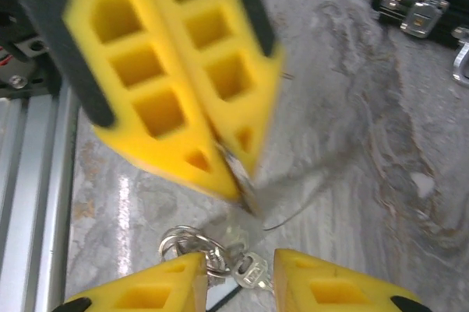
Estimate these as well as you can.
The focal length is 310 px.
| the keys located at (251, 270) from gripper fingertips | 14.2 centimeters |
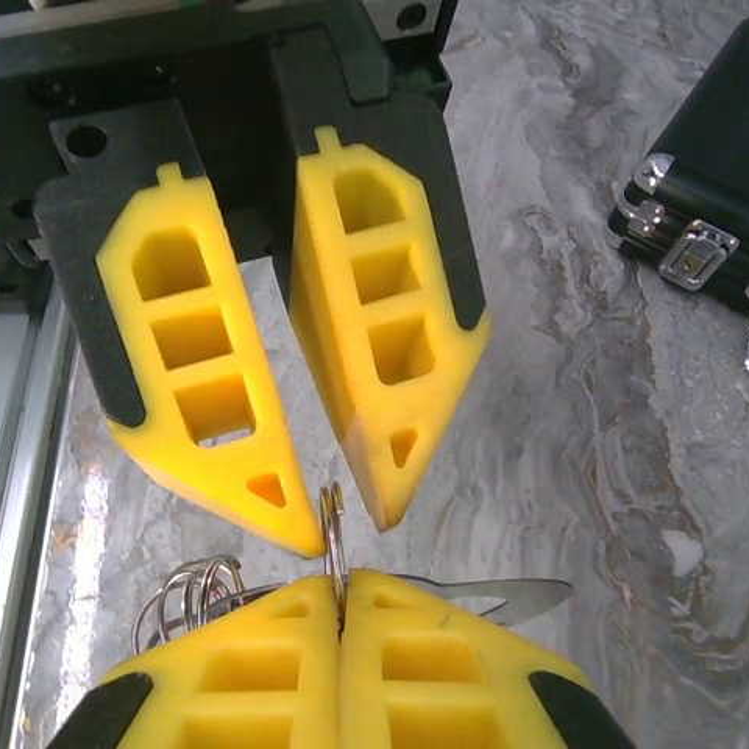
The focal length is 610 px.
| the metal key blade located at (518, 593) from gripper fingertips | 20.2 centimeters |
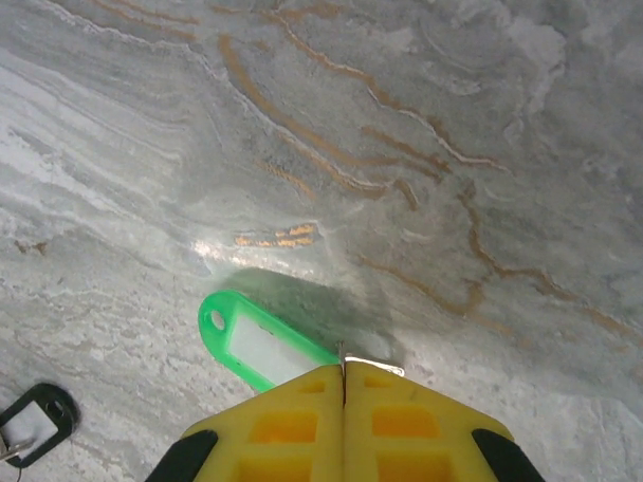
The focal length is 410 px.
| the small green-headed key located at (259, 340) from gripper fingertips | 2.7 centimeters |
